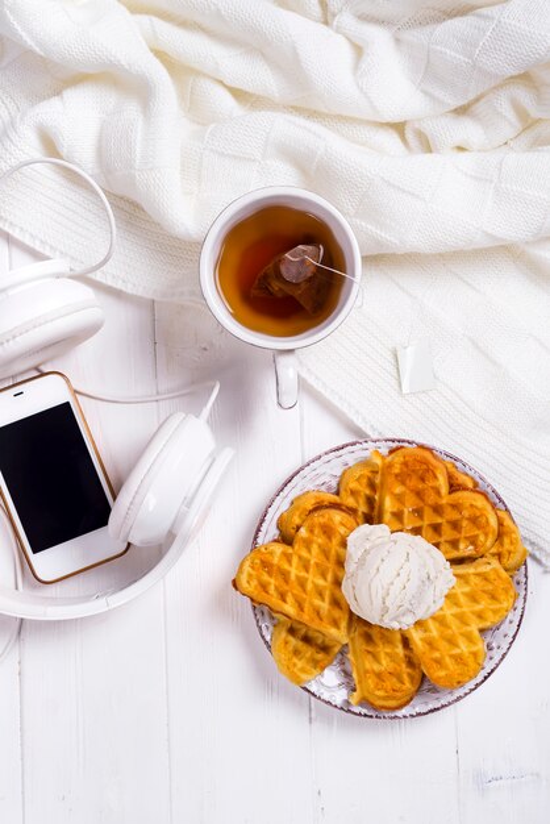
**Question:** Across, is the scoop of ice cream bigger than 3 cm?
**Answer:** yes

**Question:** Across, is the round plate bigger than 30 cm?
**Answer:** no

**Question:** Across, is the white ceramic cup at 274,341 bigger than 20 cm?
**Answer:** no

